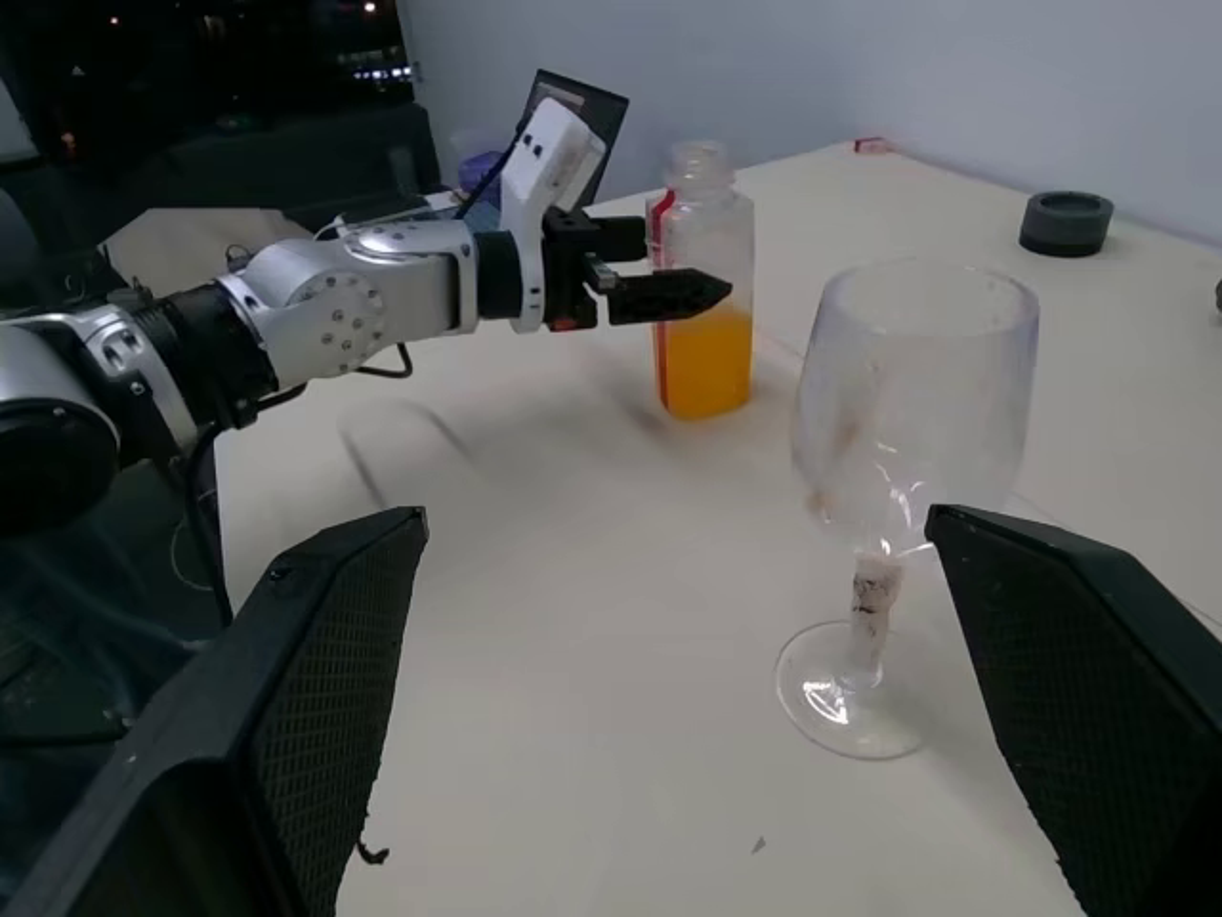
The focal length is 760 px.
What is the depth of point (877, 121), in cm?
83.5
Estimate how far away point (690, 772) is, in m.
0.284
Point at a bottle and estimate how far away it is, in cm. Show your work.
Position in the image: (711, 360)
Endpoints: (700, 142), (700, 419)
Span in pixels = 419 - 142 = 277 px
Real span ≈ 15.8 cm
Distance = focal length · real span / span in pixels = 760 · 15.8 / 277 = 43.4 cm
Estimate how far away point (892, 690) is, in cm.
30.5
